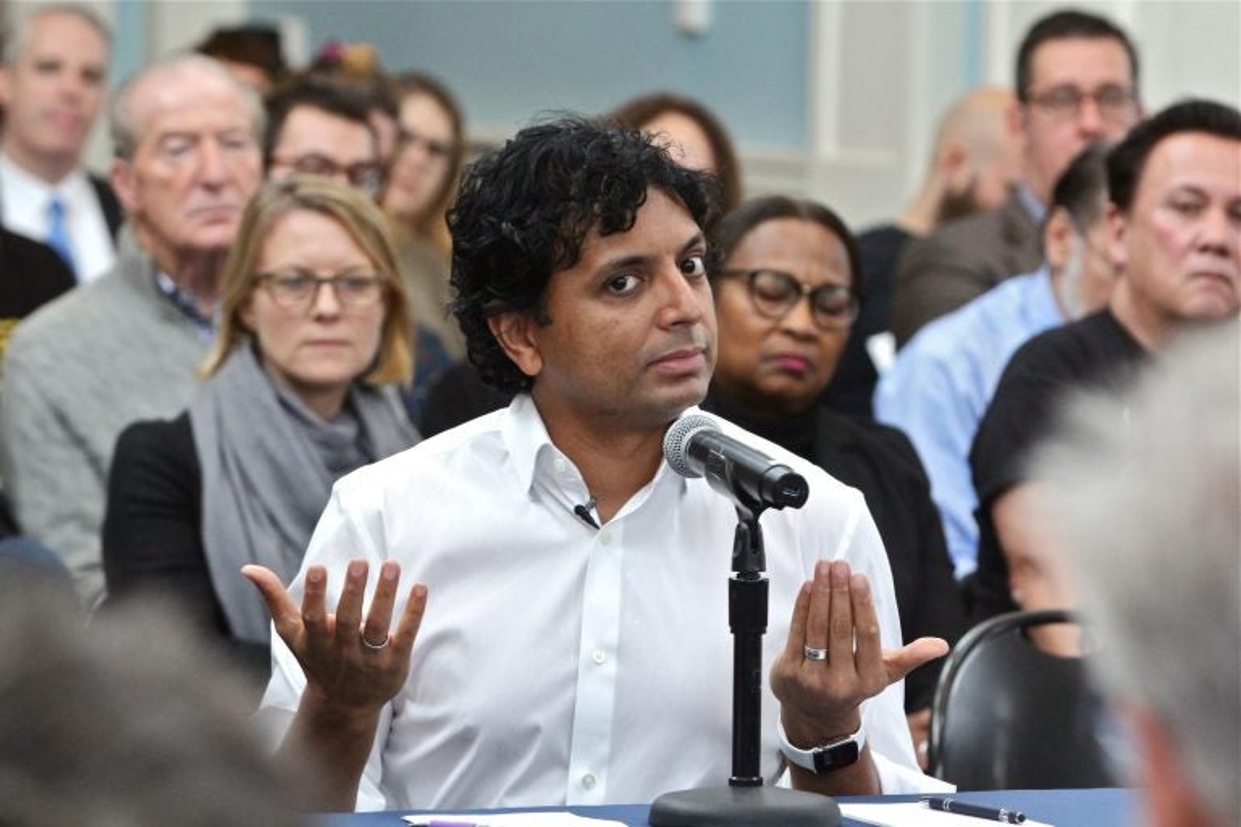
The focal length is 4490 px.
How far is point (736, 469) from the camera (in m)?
4.93
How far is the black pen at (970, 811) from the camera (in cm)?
515.6
